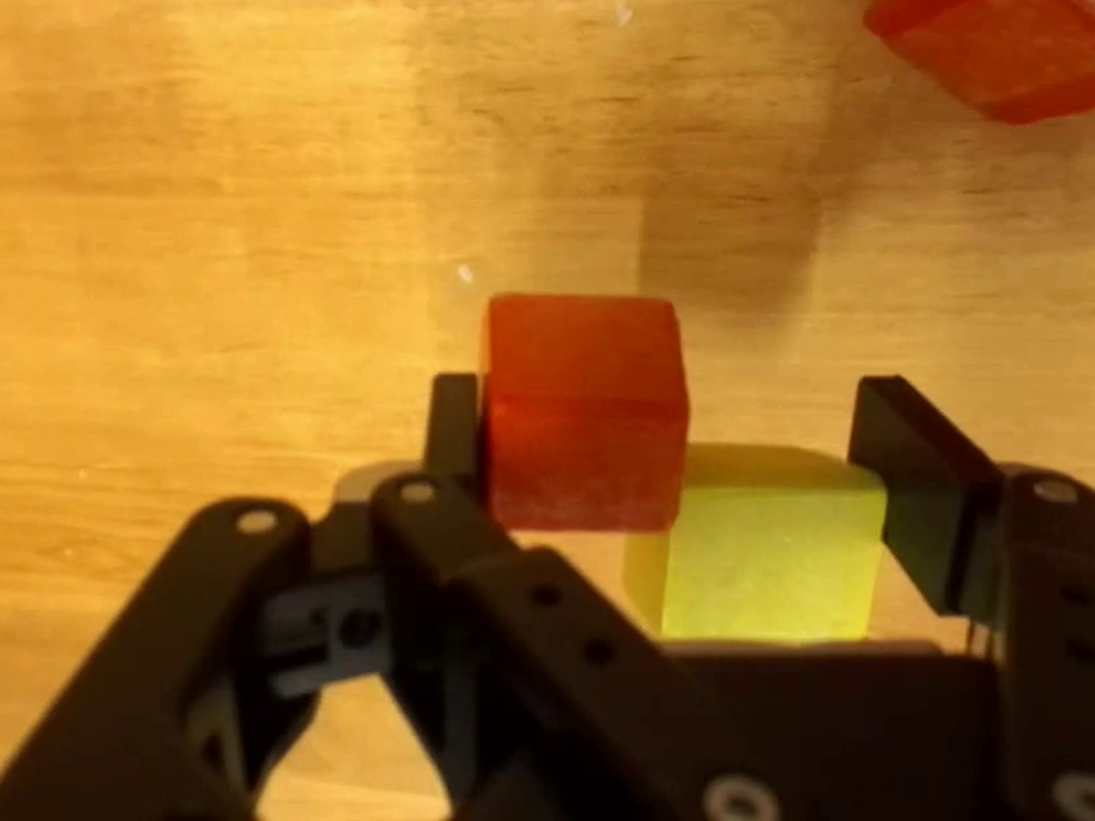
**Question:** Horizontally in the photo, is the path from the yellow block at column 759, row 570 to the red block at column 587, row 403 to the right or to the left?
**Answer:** left

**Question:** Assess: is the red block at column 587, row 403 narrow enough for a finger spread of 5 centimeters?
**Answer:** yes

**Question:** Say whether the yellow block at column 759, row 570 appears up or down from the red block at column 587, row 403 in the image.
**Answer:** down

